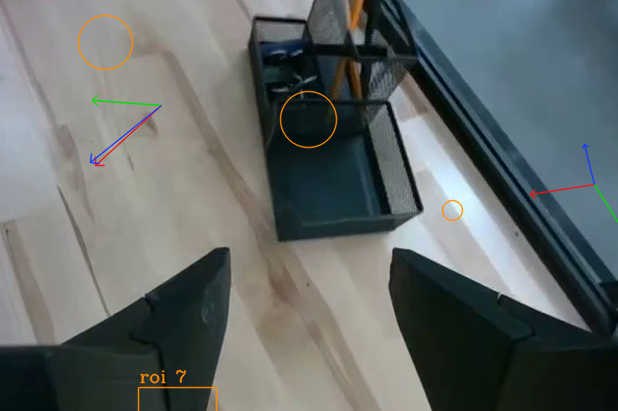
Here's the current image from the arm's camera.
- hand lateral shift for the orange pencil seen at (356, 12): Right: 5 centimeters.
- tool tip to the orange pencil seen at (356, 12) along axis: 25 centimeters.
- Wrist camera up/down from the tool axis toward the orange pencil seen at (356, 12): Up.
